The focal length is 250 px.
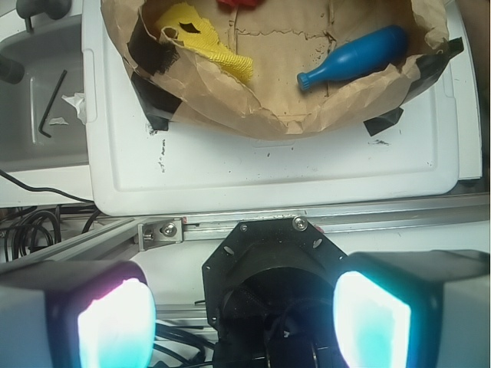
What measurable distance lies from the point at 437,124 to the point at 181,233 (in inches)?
12.58

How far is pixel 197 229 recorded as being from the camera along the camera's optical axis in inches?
11.32

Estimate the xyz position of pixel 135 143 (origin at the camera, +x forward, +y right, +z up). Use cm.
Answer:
(29.4, -11.5, 5.1)

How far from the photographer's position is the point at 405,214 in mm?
274

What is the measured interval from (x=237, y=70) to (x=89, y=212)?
245 millimetres

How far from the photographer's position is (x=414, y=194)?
273 mm

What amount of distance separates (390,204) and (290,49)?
0.675ft

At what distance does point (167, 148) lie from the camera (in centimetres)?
29.2

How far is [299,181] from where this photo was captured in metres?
0.282

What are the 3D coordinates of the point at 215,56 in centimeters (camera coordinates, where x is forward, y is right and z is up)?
(22.7, -1.7, 12.0)

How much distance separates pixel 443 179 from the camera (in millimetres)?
272

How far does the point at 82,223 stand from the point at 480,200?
0.485 meters

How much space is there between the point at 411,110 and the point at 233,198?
0.749ft

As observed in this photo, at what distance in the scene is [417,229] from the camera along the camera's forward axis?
272mm

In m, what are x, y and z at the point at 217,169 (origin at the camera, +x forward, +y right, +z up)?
(0.288, -0.018, 0.021)

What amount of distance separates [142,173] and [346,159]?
233 mm

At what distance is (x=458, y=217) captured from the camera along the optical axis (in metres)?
0.269

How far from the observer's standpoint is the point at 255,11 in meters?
0.272
